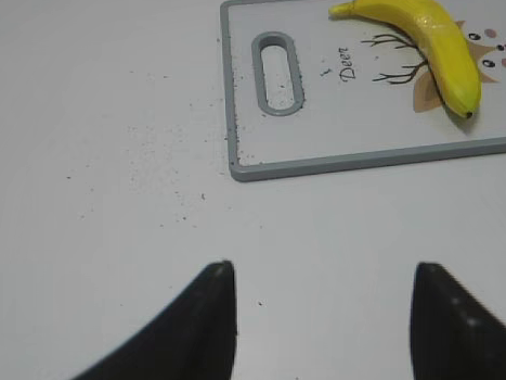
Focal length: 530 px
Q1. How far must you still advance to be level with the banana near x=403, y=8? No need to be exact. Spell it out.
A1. Forty centimetres.

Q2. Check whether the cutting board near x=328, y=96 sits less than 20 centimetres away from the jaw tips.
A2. Nope.

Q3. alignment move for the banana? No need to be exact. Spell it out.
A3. Right eight centimetres / up three centimetres.

